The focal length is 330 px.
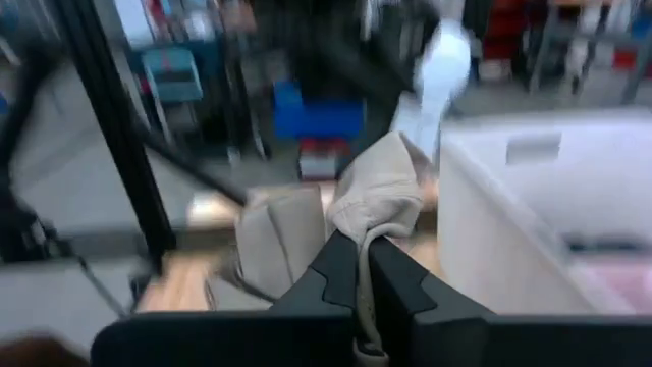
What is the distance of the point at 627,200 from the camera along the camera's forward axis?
465mm

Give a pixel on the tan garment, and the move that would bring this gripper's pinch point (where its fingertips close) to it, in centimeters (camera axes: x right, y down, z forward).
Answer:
[379, 204], offset (0.5, -1.3, -0.9)

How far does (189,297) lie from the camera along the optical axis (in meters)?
0.49

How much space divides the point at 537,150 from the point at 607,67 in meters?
3.59

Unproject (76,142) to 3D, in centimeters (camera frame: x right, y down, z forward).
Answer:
(-233.8, -40.5, 304.9)

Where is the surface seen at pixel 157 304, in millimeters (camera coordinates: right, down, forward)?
(-252, 176, 486)

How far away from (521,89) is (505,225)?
4.41 meters

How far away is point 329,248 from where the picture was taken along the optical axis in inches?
3.41

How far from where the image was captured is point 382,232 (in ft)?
0.32

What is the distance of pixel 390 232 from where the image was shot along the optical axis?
98mm

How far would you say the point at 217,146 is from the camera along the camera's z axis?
2551 mm

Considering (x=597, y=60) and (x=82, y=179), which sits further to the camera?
(x=597, y=60)

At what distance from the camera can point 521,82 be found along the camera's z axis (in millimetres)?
4189

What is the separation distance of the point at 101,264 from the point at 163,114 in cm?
210.5

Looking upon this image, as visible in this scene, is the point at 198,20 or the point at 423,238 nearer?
the point at 423,238

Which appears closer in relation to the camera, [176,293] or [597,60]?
[176,293]

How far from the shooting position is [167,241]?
22.23 inches

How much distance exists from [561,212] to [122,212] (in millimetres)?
2201
